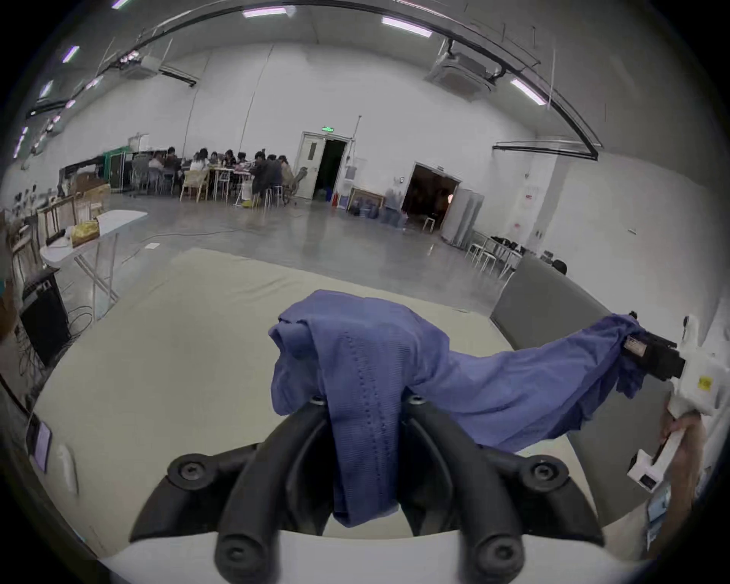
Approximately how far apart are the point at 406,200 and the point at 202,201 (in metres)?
6.107

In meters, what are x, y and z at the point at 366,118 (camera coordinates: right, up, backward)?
(0.040, 5.133, -5.053)

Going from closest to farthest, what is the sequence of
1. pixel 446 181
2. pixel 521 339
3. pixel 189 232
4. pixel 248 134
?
pixel 521 339 → pixel 189 232 → pixel 248 134 → pixel 446 181

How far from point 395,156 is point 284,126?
3.527 m

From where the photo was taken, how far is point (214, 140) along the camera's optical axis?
4704mm

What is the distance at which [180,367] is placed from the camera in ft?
1.508

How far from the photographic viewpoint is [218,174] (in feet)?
11.972

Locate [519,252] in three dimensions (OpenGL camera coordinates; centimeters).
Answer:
(413.7, 108.9, -481.9)

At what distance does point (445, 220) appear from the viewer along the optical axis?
22.168ft

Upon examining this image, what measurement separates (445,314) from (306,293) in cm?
77.9

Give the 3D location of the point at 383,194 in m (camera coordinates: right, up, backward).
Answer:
(0.563, 3.073, -6.287)

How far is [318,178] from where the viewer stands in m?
6.187

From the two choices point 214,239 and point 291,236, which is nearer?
point 214,239

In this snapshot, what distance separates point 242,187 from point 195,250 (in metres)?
3.519

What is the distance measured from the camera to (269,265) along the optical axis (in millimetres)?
1105

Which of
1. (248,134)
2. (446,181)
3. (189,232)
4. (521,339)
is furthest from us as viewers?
(446,181)

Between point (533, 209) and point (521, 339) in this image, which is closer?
point (521, 339)

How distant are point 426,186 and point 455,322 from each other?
22.264 ft

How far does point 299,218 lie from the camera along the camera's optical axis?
4102 mm

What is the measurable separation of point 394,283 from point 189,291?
226.7 centimetres

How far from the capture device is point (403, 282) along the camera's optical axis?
2813 mm

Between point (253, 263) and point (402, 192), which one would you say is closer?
point (253, 263)

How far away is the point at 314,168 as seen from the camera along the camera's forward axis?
5.801m
